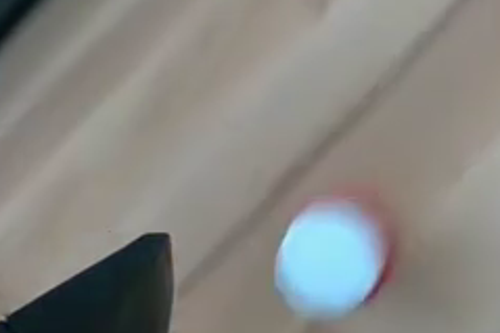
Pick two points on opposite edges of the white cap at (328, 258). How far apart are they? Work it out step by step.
Physical size ≈ 2.9 cm
Edge pixels: (277, 258), (385, 258)
Size in the image = 385 − 277 = 108 px
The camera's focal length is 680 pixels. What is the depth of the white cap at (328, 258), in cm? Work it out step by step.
Distance = focal length × physical size / size in the image = 680 × 2.9 / 108 = 18.3 cm
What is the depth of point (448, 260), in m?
0.270
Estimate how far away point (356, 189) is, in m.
0.278
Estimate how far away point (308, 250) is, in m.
0.181
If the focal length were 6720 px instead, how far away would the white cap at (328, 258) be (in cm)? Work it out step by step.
Distance = focal length × physical size / size in the image = 6720 × 2.9 / 108 = 180.4 cm
